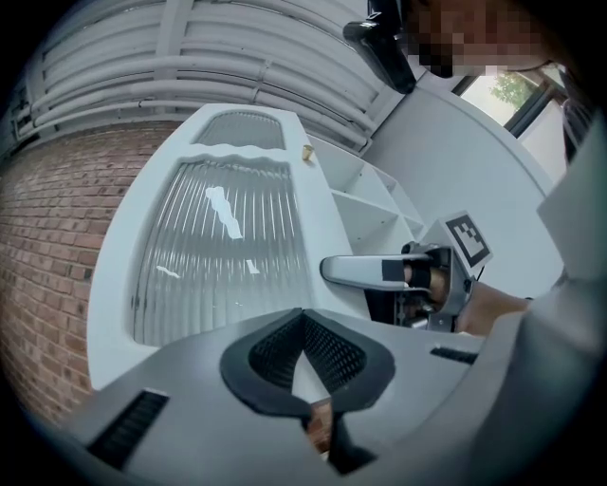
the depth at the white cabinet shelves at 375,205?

42.3 cm

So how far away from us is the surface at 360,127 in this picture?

103.4 cm

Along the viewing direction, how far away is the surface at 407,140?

94.9 cm

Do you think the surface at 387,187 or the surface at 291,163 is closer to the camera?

the surface at 291,163

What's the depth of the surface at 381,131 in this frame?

117.6 cm

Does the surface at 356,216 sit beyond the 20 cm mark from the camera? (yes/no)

yes

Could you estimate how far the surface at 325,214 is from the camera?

17.5 cm

